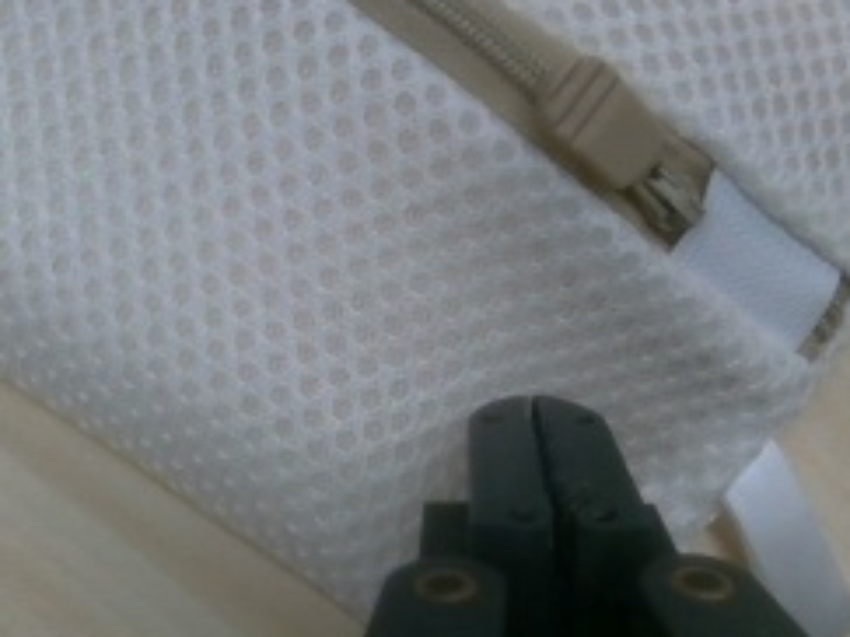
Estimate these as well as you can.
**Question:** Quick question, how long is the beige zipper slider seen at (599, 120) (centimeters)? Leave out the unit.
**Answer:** 3.2

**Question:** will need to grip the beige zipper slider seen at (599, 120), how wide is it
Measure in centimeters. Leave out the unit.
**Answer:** 1.5

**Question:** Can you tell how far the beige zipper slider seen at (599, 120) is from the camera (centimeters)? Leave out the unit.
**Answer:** 11.9

